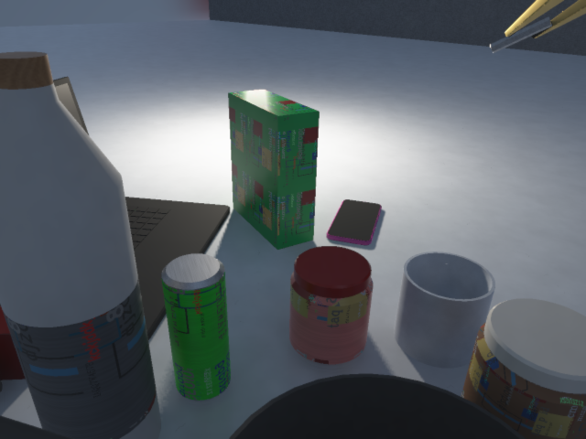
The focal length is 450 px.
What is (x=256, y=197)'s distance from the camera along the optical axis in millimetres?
698

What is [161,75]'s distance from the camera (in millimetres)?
1975

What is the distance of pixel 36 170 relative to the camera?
0.251 meters

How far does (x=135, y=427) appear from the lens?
353 millimetres

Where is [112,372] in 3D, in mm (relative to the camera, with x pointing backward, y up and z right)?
(-318, -107, -127)

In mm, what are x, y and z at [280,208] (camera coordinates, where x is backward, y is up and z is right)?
(-645, 16, -18)

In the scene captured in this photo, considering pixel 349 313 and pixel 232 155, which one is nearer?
pixel 349 313

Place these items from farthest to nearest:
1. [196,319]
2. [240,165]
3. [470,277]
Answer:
[240,165] > [470,277] > [196,319]

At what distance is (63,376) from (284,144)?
0.392 m

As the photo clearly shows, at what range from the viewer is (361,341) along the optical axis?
18.41 inches

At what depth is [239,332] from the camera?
1.680 feet

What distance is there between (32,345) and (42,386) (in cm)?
3.8

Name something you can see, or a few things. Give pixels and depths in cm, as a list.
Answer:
- jar (330, 304): 43.0 cm
- can (198, 325): 38.1 cm
- mug (440, 318): 44.4 cm

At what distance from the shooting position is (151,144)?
43.67 inches

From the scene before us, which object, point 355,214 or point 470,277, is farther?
point 355,214

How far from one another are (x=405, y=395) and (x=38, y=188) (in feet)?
0.860

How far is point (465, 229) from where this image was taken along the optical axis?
2.452ft

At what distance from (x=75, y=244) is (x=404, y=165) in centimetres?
85.1
